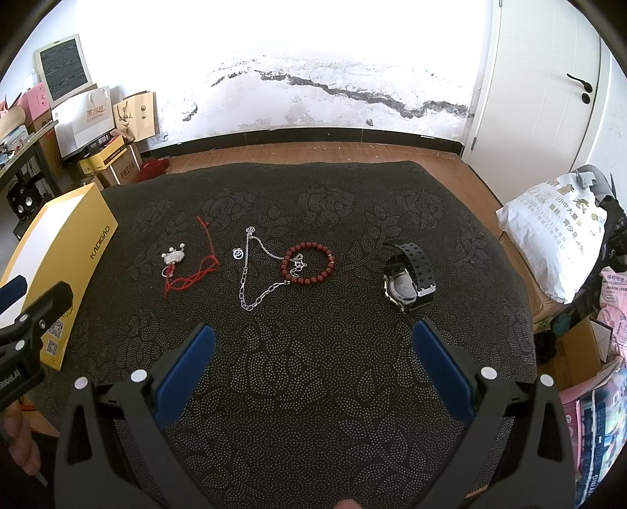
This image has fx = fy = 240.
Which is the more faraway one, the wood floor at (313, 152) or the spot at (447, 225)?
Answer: The wood floor at (313, 152), by depth.
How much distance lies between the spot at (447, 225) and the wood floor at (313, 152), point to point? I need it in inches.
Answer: Estimated: 49.2 in.
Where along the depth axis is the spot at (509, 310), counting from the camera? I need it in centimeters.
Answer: About 24.6 cm.
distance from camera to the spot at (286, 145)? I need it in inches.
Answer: About 58.5 in from the camera.
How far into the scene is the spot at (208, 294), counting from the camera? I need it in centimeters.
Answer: 27.0 cm or so.
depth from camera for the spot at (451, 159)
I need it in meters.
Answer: Estimated at 1.469 m.
